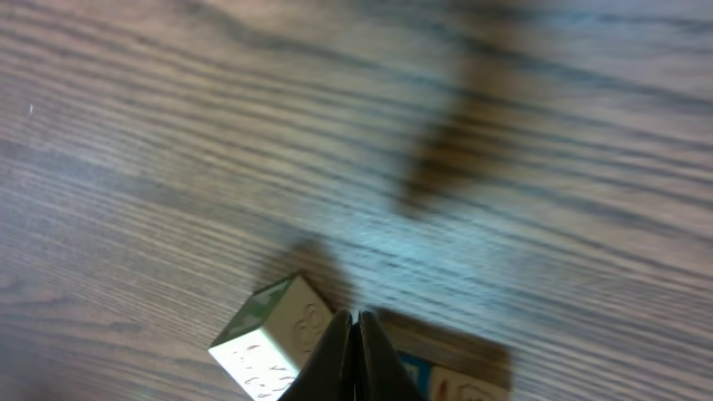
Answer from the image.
depth at the spot at pixel (202, 195): 136mm
the spot at pixel (62, 60) compared to the spot at pixel (45, 309), nearer: The spot at pixel (62, 60)
the spot at pixel (606, 319) camera depth: 109mm
sensor-to-spot at pixel (504, 280) distance: 114mm
viewer distance to the spot at pixel (77, 241): 172mm
